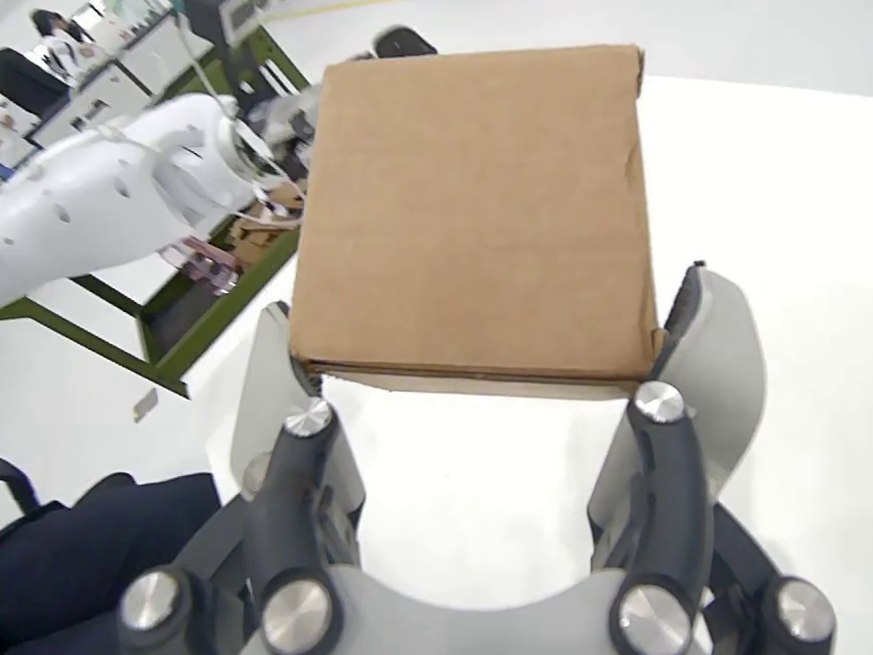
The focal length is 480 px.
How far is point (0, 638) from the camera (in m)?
0.52
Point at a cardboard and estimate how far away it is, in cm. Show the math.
Position in the image: (473, 237)
Opposite edges: (304, 220), (647, 220)
Apparent span = 647 - 304 = 343 px
Physical span ≈ 7.9 cm
Depth = focal length * physical span / apparent span = 480 * 7.9 / 343 = 11.1 cm
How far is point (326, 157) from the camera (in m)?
0.12
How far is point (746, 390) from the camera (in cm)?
8.1
